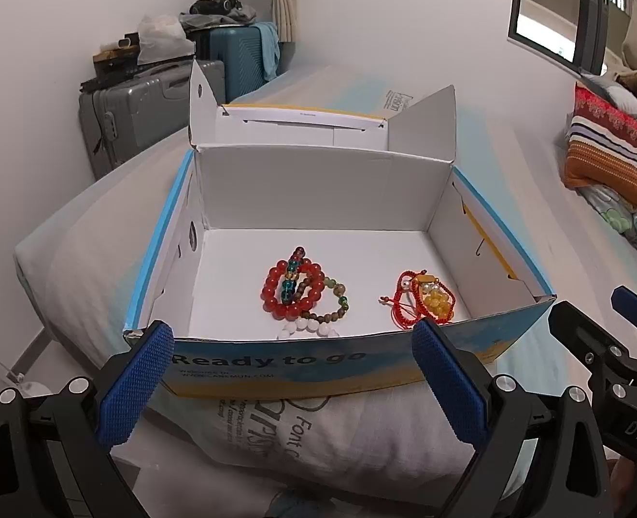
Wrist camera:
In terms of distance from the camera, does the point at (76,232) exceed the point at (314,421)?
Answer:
Yes.
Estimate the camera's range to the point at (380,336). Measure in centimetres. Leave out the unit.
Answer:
16.6
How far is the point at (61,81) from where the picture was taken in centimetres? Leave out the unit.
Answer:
46.3
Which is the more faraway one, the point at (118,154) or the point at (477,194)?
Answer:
point at (118,154)
